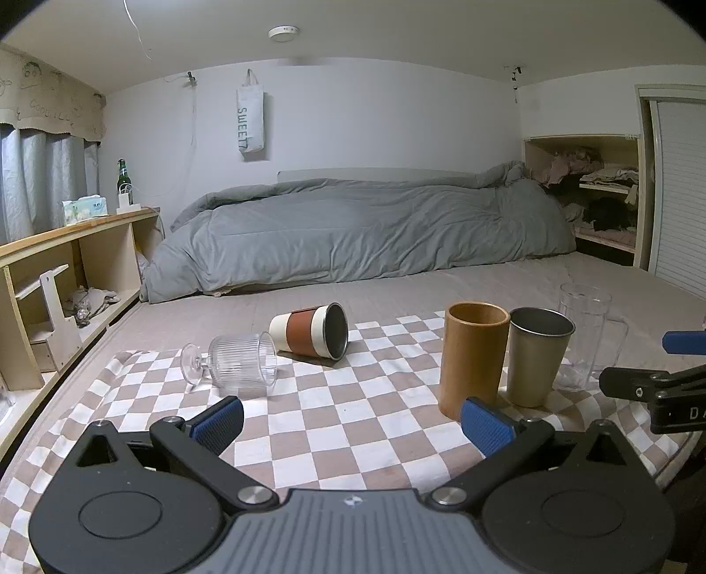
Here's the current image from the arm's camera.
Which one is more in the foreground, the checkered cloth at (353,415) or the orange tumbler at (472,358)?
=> the orange tumbler
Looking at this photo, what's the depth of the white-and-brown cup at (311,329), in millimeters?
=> around 461 mm
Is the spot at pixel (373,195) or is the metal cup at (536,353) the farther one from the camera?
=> the spot at pixel (373,195)
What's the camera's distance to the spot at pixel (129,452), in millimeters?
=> around 70 mm
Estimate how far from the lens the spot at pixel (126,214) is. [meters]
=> around 0.917 m
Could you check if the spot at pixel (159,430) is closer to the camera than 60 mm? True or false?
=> false
